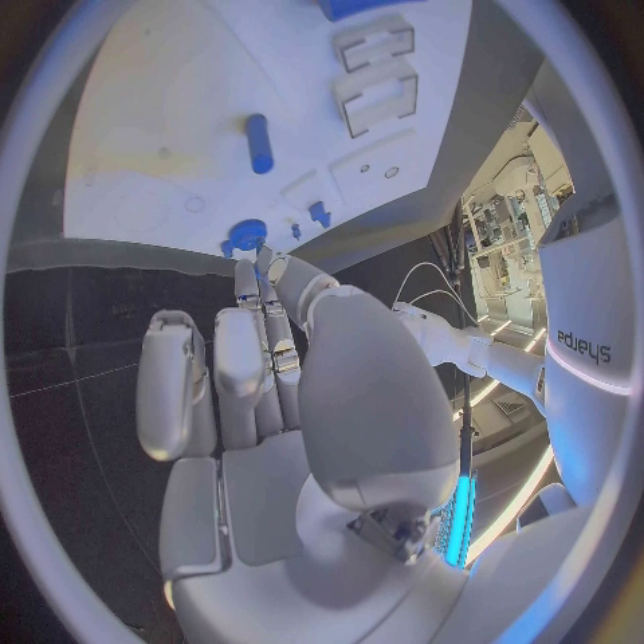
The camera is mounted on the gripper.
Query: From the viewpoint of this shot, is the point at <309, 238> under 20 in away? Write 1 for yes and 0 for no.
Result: 1
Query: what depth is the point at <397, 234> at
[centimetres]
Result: 53 cm
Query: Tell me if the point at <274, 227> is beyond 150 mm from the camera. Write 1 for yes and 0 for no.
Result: 1
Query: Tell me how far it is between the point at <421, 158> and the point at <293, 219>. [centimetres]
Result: 22 cm
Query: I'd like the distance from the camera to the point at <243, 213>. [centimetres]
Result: 22 cm
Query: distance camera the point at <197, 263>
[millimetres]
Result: 288 mm
